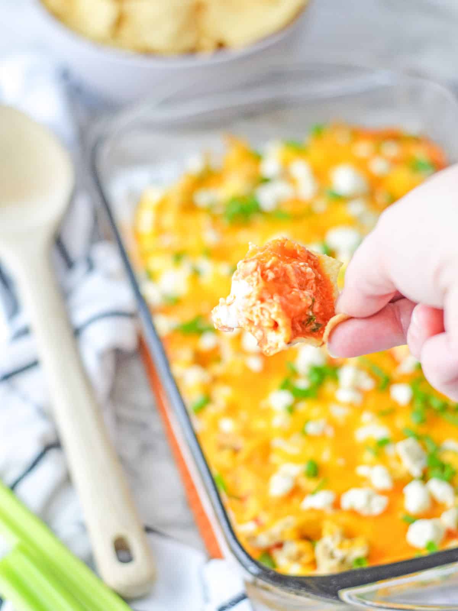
d_depth(the wooden spoon handle located at <85, 433>, the chip held in hand located at <281, 296>) = 6.2 inches
the spot at pixel <246, 80> camera distance = 29.7 inches
depth of the spot at pixel <296, 278> = 16.3 inches
closer to viewer the spot at pixel <39, 364> vs the spot at pixel <399, 135> = the spot at pixel <39, 364>
d(the chip held in hand located at <281, 296>, the wooden spoon handle located at <85, 433>) = 7.7 inches
